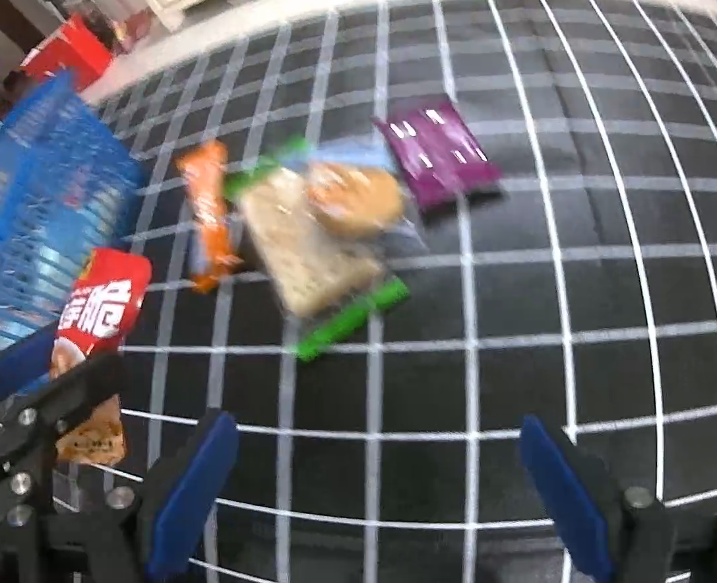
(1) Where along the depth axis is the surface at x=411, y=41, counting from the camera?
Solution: Around 29 centimeters.
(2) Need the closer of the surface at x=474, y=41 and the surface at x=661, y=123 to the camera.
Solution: The surface at x=661, y=123.
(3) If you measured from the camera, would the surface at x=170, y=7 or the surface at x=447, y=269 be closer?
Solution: The surface at x=447, y=269.
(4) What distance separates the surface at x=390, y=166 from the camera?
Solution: Around 24 centimeters.
